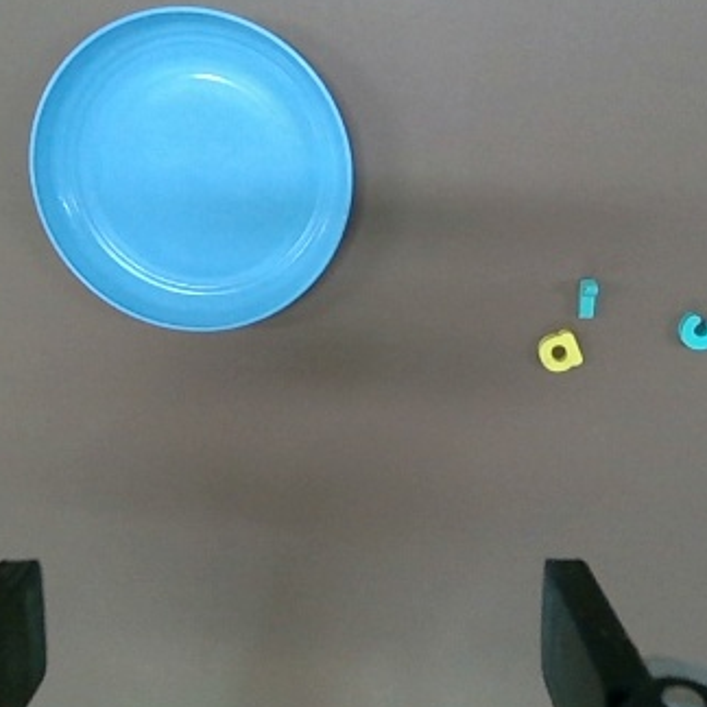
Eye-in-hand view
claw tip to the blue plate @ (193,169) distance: 396mm
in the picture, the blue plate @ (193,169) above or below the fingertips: above
